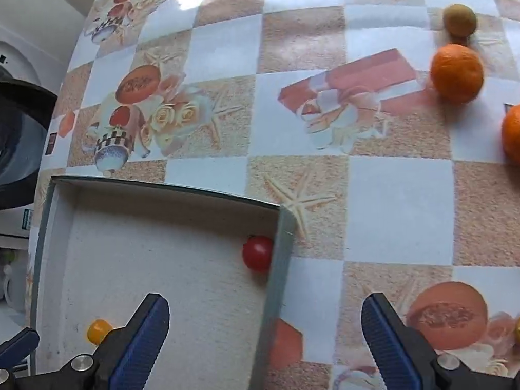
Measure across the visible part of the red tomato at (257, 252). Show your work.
True size: about 2.1 cm
Endpoints: (254, 271), (260, 235)
Apparent size = sqrt((260 - 254)^2 + (271 - 235)^2) = 36 px
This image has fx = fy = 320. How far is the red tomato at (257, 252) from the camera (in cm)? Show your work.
Depth = focal length * true size / apparent size = 320 * 2.1 / 36 = 18.7 cm
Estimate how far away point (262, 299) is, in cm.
18.9
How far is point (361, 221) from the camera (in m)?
0.180
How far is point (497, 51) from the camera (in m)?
0.160
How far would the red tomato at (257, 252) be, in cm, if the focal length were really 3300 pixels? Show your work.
Depth = focal length * true size / apparent size = 3300 * 2.1 / 36 = 192.5 cm
